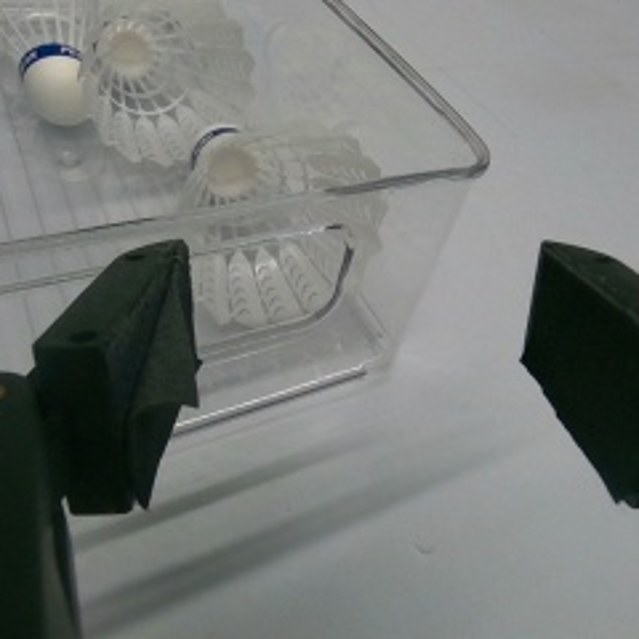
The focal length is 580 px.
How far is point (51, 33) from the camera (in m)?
0.21
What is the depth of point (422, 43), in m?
0.36
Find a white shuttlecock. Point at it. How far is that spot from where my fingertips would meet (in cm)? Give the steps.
Where the fingertips would meet: pixel (359, 295), depth ≈ 10.8 cm
White shuttlecock: pixel (166, 59), depth ≈ 23.5 cm
Ahead = object depth − fingertip depth = 23.5 − 10.8 = 12.7 cm
Right of the fingertips ≈ -7.3 cm
Down from the fingertips ≈ -10.2 cm
Total distance = √(ahead² + right² + down²) = √(12.7² + (-7.3)² + (-10.2)²) = 17.8 cm
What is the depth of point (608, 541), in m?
0.16
